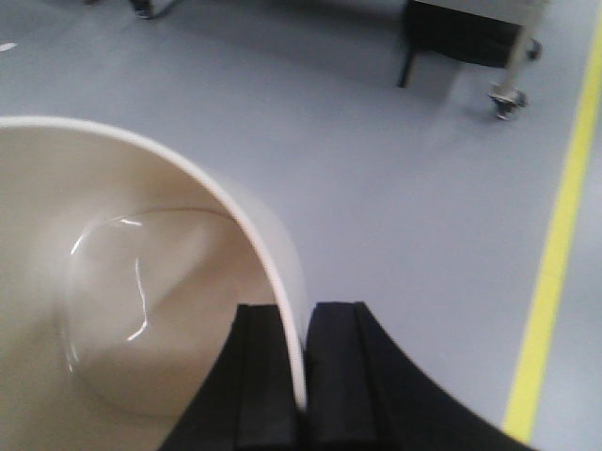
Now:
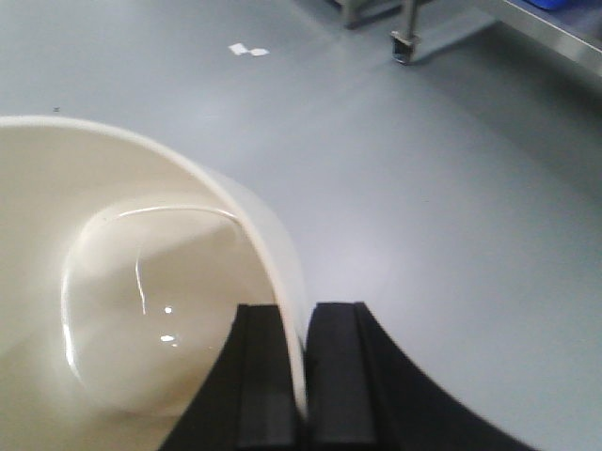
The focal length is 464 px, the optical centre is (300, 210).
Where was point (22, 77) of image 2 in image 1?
[8, 82]
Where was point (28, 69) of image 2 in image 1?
[14, 74]
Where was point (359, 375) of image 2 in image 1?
on the gripper
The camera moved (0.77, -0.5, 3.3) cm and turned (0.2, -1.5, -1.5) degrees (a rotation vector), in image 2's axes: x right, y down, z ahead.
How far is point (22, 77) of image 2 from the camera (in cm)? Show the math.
Same point in image 1: (8, 82)
Lens distortion: small
Without the rotation = (8, 82) rotated by (-0.2, 1.5, 1.5) degrees = (28, 78)
Parallax in x = 28 - 22 = 6 px, too small to triangulate
Depth ≈ 188.0 cm
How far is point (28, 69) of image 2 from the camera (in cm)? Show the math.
Same point in image 1: (14, 74)
Lens distortion: small
Without the rotation = (14, 74) rotated by (-0.2, 1.5, 1.5) degrees = (34, 71)
Parallax in x = 34 - 28 = 6 px, too small to triangulate
Depth ≈ 191.2 cm
